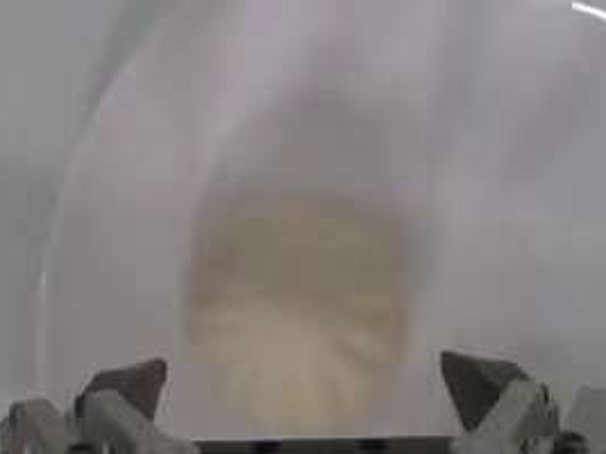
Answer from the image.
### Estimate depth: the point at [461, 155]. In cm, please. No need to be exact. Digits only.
28

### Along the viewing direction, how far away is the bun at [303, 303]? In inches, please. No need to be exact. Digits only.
11

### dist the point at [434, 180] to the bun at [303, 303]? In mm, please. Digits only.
67

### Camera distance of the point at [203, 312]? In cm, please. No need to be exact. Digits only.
27

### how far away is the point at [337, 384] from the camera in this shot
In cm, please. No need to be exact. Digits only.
28

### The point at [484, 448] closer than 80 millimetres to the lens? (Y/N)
N

